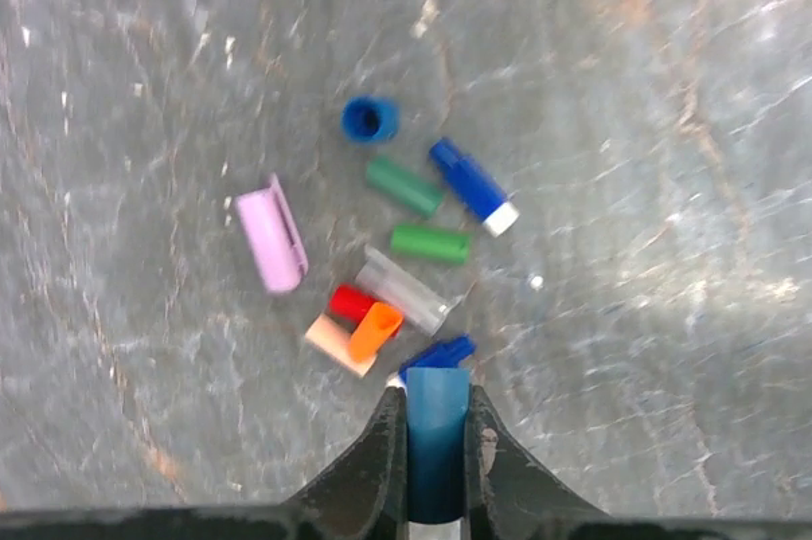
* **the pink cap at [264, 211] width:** 2 cm.
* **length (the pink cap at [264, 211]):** 4 cm.
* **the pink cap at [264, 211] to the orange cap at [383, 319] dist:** 6 cm.
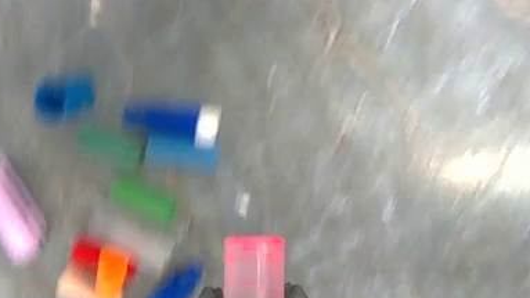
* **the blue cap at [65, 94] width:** 2 cm.
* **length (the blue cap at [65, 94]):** 3 cm.
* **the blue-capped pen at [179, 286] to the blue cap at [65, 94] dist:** 10 cm.
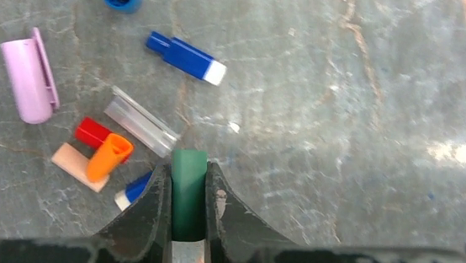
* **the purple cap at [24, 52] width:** 2 cm.
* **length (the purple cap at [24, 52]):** 4 cm.
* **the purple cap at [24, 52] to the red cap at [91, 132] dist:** 5 cm.
